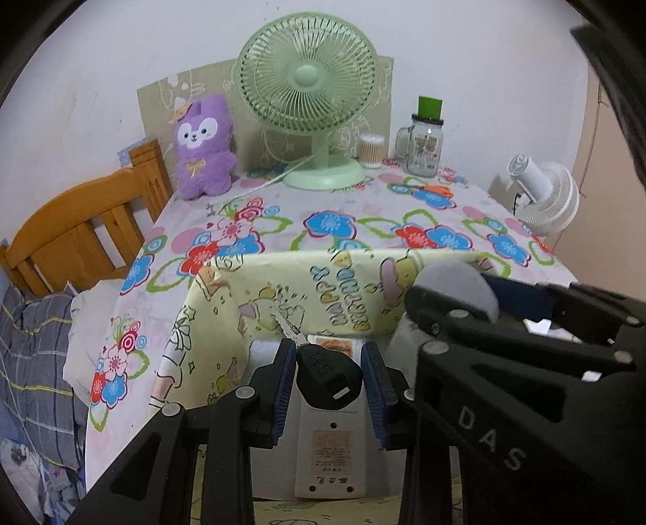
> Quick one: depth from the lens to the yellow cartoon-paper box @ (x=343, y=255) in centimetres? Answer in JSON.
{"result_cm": 15.0}
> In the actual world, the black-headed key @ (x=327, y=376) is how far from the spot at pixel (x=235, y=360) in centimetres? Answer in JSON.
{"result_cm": 9.1}
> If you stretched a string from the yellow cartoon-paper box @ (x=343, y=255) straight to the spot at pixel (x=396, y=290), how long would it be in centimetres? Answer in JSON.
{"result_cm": 4.6}
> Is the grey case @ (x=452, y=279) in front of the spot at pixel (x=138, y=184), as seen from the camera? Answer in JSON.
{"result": true}
